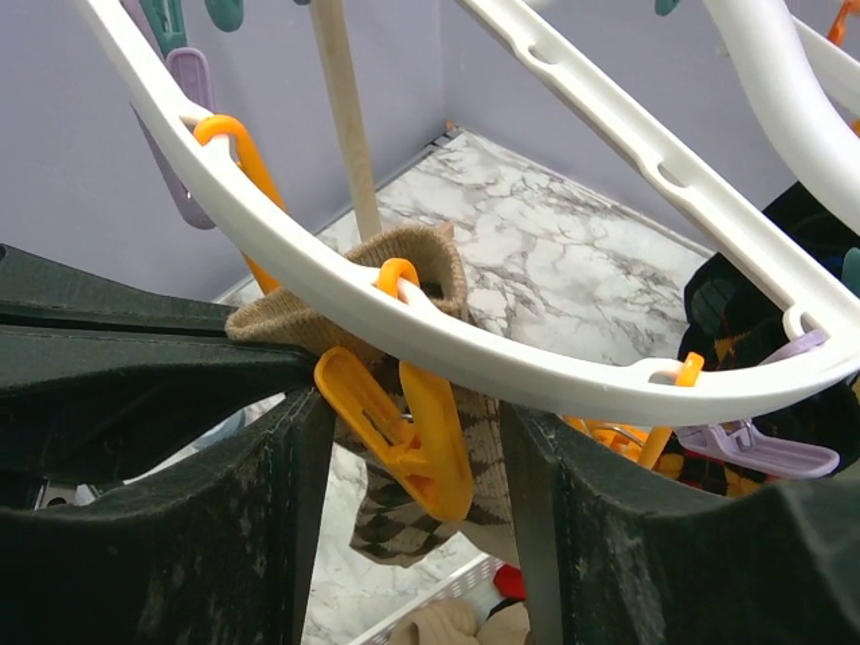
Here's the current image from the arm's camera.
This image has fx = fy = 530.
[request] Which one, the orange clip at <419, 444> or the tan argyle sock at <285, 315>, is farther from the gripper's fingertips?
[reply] the tan argyle sock
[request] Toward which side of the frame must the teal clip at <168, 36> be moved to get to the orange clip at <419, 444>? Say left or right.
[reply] right
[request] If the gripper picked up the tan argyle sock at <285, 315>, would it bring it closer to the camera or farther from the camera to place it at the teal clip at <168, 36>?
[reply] farther
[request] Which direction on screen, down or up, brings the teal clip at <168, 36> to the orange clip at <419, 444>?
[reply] down
